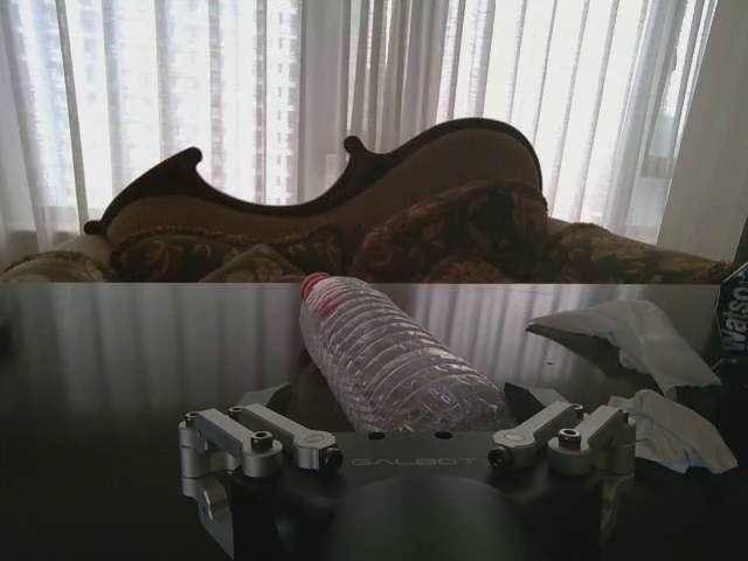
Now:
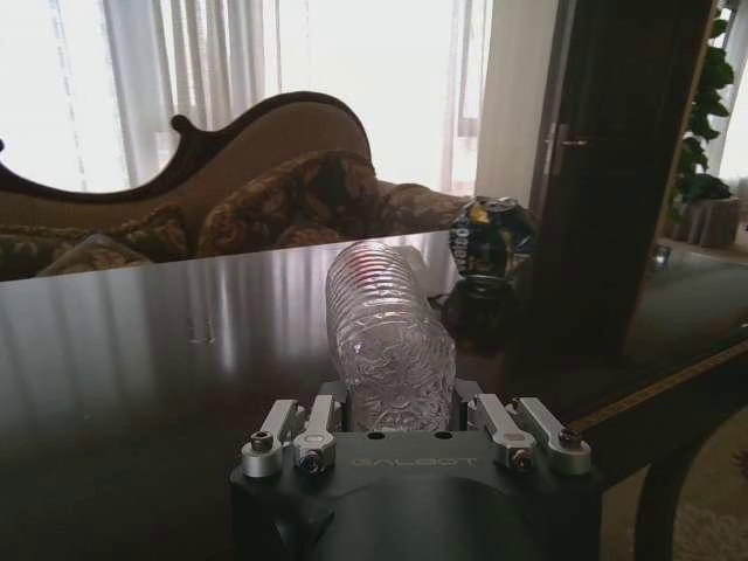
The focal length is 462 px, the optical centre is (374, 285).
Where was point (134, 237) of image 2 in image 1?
[294, 251]
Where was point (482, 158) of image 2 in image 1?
[672, 202]
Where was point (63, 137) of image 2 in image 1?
[249, 153]
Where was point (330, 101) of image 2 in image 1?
[504, 129]
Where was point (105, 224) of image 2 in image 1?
[271, 236]
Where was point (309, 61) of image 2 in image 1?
[484, 90]
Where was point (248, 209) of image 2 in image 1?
[406, 234]
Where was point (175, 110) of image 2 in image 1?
[348, 133]
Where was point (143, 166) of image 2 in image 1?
[311, 184]
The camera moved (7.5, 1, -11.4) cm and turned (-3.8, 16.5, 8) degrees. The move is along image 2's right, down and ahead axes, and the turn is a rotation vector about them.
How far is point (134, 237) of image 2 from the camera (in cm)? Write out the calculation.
In image 1: (294, 251)
Lens distortion: small
Corrected for the turn = (294, 251) rotated by (3.8, -16.5, -8) degrees = (138, 238)
Parallax in x = 138 - 134 = 4 px, too small to triangulate
Estimated depth ≈ 146.5 cm
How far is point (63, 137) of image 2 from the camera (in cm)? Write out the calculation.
In image 1: (249, 153)
Lens distortion: small
Corrected for the turn = (249, 153) rotated by (3.8, -16.5, -8) degrees = (61, 130)
Parallax in y = 130 - 137 = -7 px, too small to triangulate
Estimated depth ≈ 194.4 cm
